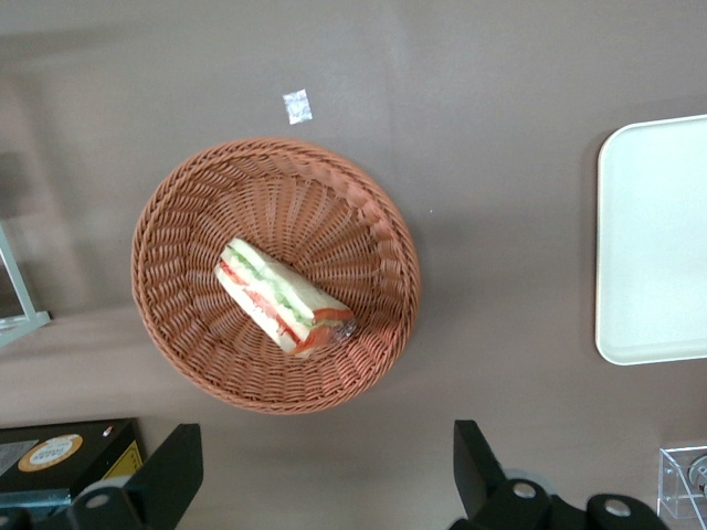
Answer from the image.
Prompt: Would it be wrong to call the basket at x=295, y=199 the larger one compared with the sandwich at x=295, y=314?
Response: No.

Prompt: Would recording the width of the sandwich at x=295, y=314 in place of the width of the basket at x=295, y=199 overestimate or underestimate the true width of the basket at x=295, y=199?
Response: Underestimate.

